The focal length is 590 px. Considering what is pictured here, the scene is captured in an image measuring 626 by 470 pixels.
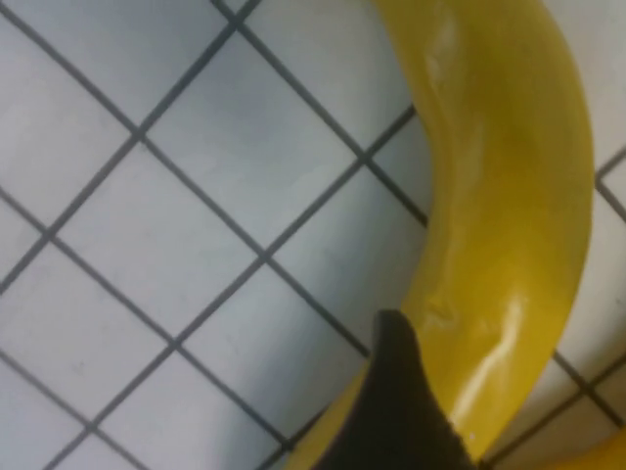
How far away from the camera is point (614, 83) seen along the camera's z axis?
0.160m

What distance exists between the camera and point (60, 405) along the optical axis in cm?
19.0

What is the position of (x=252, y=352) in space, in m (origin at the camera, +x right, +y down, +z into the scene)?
(-0.018, 0.032, 0.183)

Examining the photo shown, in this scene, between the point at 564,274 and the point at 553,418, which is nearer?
the point at 564,274

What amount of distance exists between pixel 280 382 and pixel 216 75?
0.304ft

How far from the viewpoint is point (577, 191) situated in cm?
13.0

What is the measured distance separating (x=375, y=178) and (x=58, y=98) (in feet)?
0.296

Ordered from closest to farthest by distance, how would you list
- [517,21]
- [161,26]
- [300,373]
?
[517,21] < [161,26] < [300,373]

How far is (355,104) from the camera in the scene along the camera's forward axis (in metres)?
0.163

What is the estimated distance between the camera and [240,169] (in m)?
0.168

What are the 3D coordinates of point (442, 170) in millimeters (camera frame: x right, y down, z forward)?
(30, -18, 137)

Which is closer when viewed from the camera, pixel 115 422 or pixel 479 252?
pixel 479 252

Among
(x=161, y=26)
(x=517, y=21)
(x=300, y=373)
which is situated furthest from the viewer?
(x=300, y=373)

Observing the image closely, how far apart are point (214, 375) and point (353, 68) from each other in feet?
0.330

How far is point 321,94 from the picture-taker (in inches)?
6.39

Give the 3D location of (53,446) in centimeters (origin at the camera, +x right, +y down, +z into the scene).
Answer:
(-8.3, 6.4, 19.4)

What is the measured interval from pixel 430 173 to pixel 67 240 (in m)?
0.107

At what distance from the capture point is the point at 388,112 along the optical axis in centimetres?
16.3

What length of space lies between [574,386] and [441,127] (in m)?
0.100

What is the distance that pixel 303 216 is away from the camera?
0.171 meters

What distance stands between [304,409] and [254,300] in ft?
0.129

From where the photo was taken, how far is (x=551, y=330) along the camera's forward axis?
5.38 inches
